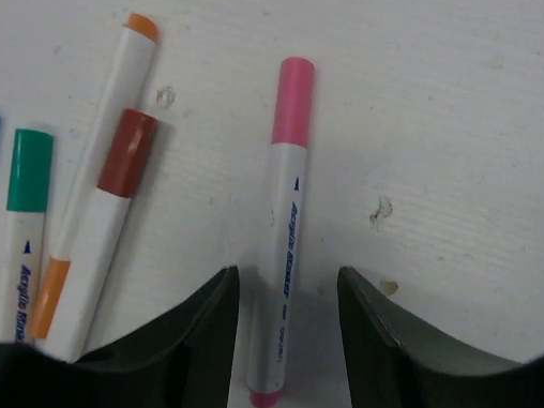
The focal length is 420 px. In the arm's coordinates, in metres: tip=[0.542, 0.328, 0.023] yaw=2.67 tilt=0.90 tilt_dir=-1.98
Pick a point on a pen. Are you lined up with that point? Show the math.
Pen: pixel (278, 241)
Going straight down, the gripper lands at: (287, 258)
Gap right in the picture ~ -0.003 m
Gap up in the picture ~ 0.005 m
Picture right, in the arm's axes = (cos(yaw), sin(yaw)) = (cos(2.67), sin(2.67)) = (-0.891, 0.454)
Picture up, in the arm's axes = (-sin(yaw), cos(yaw)) = (-0.454, -0.891)
Move = gap right * picture right + gap up * picture up = -0.003 * (-0.891, 0.454) + 0.005 * (-0.454, -0.891) = (0.000, -0.006) m
Goal = tip + move = (0.542, 0.328) + (0.000, -0.006) = (0.542, 0.322) m
Length of the move = sqrt(0.000**2 + (-0.006)**2) = 0.006 m
Lined up (within 0.02 m)? 0.006 < 0.02, so yes
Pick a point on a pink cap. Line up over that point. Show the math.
Pink cap: pixel (296, 84)
Going straight down, the gripper lands at: (287, 258)
Gap right in the picture ~ 0.003 m
Gap up in the picture ~ 0.061 m
Picture right, in the arm's axes = (cos(yaw), sin(yaw)) = (cos(2.67), sin(2.67)) = (-0.891, 0.454)
Picture up, in the arm's axes = (-sin(yaw), cos(yaw)) = (-0.454, -0.891)
Move = gap right * picture right + gap up * picture up = 0.003 * (-0.891, 0.454) + 0.061 * (-0.454, -0.891) = (-0.030, -0.053) m
Goal = tip + move = (0.542, 0.328) + (-0.030, -0.053) = (0.512, 0.275) m
Length of the move = sqrt((-0.030)**2 + (-0.053)**2) = 0.061 m
Already lined up (within 0.02 m)? 0.061 >= 0.02, so no
